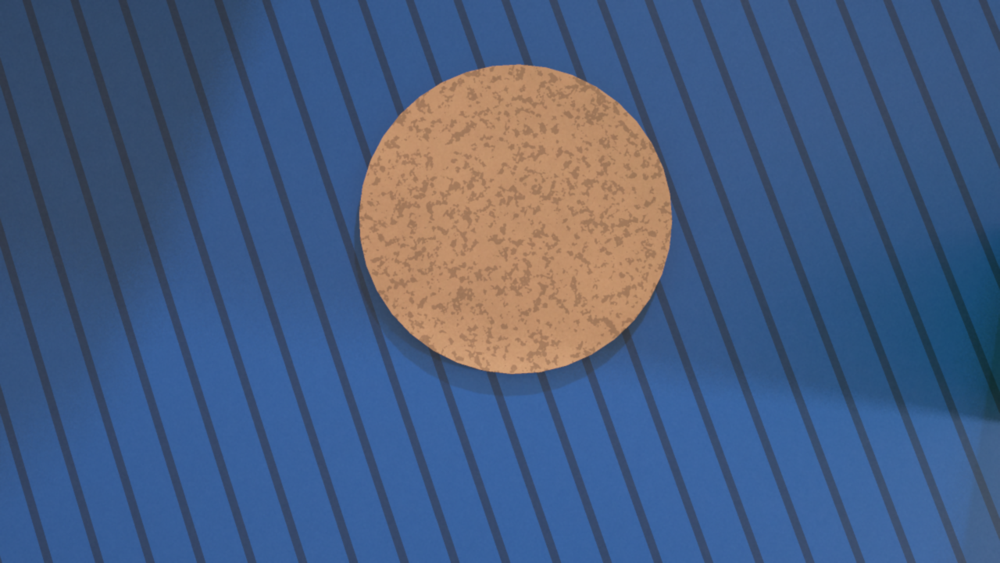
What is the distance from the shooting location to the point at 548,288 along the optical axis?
0.292 m

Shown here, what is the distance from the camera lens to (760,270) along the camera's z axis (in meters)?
0.297

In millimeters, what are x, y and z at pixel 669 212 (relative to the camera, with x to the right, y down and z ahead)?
(47, -19, 294)

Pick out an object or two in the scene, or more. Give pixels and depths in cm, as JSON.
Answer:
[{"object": "coaster", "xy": [515, 219], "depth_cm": 29.4}]

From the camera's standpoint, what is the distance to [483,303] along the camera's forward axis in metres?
0.291

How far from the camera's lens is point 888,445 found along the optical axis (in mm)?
291

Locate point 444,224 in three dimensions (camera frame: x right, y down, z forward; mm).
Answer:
(-16, -16, 294)

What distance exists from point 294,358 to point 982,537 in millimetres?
196

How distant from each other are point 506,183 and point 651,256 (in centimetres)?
4.5

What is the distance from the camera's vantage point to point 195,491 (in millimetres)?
289

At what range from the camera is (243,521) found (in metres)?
0.289

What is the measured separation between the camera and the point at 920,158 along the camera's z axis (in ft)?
0.986

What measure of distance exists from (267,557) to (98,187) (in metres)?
0.115

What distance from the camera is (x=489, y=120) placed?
0.297 m

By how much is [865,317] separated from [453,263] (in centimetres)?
11.6
